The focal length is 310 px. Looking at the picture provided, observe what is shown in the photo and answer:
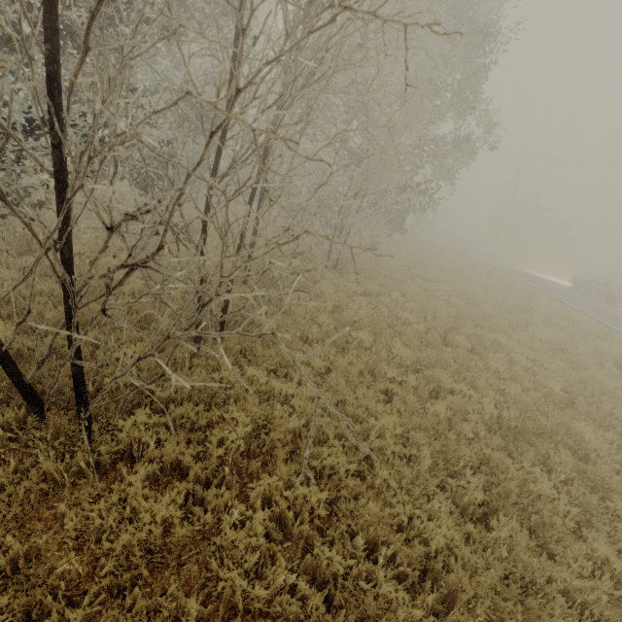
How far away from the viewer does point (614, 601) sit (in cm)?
399

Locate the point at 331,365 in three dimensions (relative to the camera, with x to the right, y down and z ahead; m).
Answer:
(0.47, 1.24, 7.02)

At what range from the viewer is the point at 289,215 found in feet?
59.8

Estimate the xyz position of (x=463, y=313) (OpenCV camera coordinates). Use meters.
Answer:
(5.85, 0.09, 11.97)

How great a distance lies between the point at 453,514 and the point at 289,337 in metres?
4.54

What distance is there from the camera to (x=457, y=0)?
1295 centimetres

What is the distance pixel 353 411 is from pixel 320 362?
156 centimetres

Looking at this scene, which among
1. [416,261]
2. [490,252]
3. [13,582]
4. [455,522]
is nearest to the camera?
[13,582]

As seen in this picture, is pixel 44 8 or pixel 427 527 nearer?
pixel 44 8

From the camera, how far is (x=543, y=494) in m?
4.86

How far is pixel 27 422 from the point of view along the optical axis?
13.9ft

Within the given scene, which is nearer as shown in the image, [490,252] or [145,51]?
[145,51]

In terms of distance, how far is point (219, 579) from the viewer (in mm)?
3438

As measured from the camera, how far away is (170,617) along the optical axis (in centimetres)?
308

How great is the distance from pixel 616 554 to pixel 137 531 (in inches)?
263

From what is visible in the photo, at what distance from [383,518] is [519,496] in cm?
239

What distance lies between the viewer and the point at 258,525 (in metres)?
3.63

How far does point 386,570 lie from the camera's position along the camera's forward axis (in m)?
3.50

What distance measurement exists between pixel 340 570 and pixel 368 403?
307cm

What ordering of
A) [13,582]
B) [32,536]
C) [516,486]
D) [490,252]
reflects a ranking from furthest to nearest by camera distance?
[490,252]
[516,486]
[32,536]
[13,582]

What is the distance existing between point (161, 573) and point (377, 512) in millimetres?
2518

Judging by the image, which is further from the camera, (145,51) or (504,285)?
(504,285)
